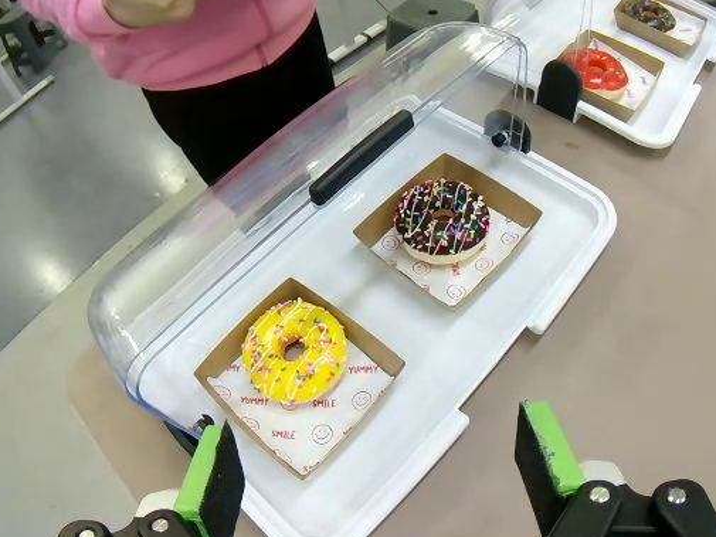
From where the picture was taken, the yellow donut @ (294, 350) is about 0.45 m away.
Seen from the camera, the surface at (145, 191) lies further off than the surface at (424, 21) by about 0.30 m.
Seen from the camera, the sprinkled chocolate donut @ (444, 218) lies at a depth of 0.48 m.
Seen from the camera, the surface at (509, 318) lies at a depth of 0.46 m.
